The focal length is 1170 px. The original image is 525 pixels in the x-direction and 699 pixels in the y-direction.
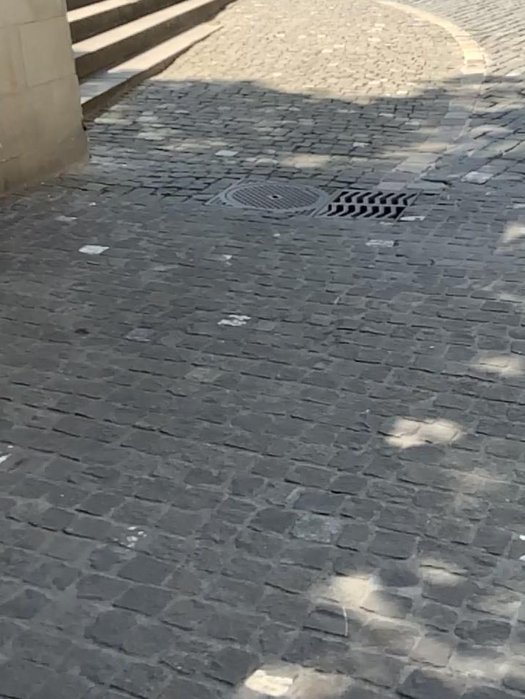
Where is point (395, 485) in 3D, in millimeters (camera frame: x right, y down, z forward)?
(321, 326, 2830)

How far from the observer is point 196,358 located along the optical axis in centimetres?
358

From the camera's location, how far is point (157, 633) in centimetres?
230

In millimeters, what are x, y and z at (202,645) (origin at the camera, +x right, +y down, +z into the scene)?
(-112, 558, 2265)

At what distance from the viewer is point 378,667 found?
2187mm

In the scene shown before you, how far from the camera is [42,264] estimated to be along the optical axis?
14.6 feet

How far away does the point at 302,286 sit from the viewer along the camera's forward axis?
4.14 meters

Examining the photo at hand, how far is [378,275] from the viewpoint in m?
4.21

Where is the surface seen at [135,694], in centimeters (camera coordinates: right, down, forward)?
(-22, 61, 213)

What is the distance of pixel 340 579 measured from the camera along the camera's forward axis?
2465 mm

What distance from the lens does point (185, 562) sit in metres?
2.54

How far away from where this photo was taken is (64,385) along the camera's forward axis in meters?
3.41
